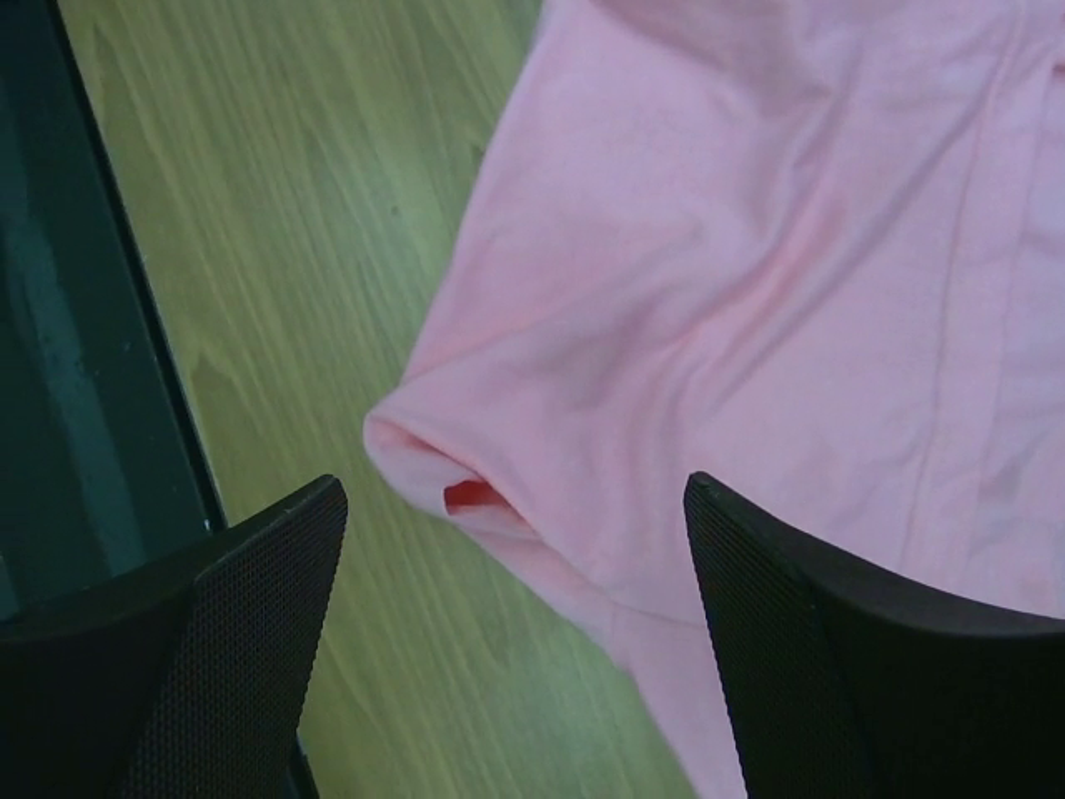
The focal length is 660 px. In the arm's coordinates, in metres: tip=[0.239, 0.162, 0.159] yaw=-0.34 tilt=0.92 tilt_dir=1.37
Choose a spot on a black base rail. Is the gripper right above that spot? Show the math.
Black base rail: pixel (67, 333)
Spot straight below the gripper: (581, 459)
Error right in the picture ≈ -0.274 m
Error up in the picture ≈ 0.067 m
Picture right, in the arm's axes = (cos(yaw), sin(yaw)) = (cos(-0.34), sin(-0.34)) = (0.943, -0.333)
Picture up, in the arm's axes = (-sin(yaw), cos(yaw)) = (0.333, 0.943)
Move = error right · picture right + error up · picture up = -0.274 · (0.943, -0.333) + 0.067 · (0.333, 0.943) = (-0.236, 0.154) m
New position = tip + move = (0.239, 0.162) + (-0.236, 0.154) = (0.003, 0.316) m
Length of the move = √((-0.236)² + 0.154²) = 0.282 m
Lined up (within 0.02 m)? 0.282 ≥ 0.02, so no
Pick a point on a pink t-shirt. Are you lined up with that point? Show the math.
Pink t-shirt: pixel (749, 300)
Spot straight below the gripper: (581, 459)
Error right in the picture ≈ 0.073 m
Error up in the picture ≈ 0.066 m
Picture right, in the arm's axes = (cos(yaw), sin(yaw)) = (cos(-0.34), sin(-0.34)) = (0.943, -0.333)
Picture up, in the arm's axes = (-sin(yaw), cos(yaw)) = (0.333, 0.943)
Move = error right · picture right + error up · picture up = 0.073 · (0.943, -0.333) + 0.066 · (0.333, 0.943) = (0.091, 0.038) m
New position = tip + move = (0.239, 0.162) + (0.091, 0.038) = (0.330, 0.200) m
Length of the move = √(0.091² + 0.038²) = 0.099 m
Lined up (within 0.02 m)? 0.099 ≥ 0.02, so no
